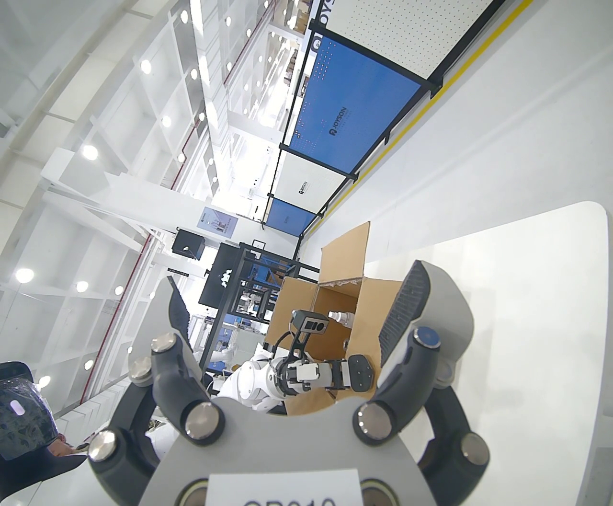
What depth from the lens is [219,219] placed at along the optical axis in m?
4.044

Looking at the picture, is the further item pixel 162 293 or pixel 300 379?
pixel 300 379

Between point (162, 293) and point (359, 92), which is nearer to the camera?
point (162, 293)

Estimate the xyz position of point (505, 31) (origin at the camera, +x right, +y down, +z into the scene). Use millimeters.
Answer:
(1311, -1424, 1270)

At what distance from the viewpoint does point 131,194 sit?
386.2 centimetres

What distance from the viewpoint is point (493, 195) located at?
1.115 meters

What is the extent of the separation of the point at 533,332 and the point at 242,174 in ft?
20.378

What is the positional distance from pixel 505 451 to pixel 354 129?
2.920 m

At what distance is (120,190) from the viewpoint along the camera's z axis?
12.563 feet

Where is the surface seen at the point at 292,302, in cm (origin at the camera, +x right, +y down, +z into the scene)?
(-3.0, 15.9, 72.9)

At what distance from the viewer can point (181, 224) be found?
3945mm

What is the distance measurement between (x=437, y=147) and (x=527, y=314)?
1806mm

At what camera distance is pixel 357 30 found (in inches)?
68.16

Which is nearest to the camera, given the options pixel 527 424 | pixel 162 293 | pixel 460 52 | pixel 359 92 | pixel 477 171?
pixel 162 293

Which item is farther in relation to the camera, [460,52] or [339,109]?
[339,109]

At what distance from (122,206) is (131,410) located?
4.868 meters

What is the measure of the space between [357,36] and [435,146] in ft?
3.656

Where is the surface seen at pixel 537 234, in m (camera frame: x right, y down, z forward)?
(0.339, -0.026, 0.311)

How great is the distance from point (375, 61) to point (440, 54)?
52.5 centimetres

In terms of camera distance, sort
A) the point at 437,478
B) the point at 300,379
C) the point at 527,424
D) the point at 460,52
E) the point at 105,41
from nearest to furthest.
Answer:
the point at 437,478
the point at 527,424
the point at 300,379
the point at 460,52
the point at 105,41

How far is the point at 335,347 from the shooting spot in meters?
0.708

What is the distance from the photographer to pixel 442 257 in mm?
479

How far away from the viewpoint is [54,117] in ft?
10.037
